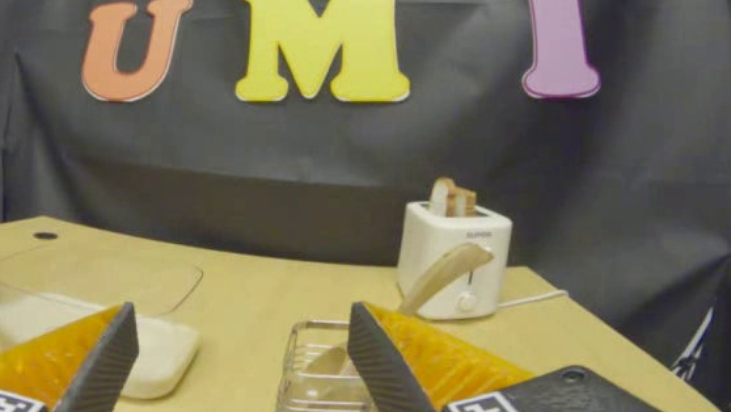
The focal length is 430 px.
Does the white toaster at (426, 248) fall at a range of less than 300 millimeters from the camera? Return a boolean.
false
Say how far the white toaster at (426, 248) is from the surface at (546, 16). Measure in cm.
52.1 centimeters
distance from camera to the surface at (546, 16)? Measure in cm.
68.1 centimeters
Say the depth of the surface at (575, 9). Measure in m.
0.667 meters
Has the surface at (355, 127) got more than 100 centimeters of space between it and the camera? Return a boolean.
false
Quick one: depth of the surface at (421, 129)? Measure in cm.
75.8 centimeters
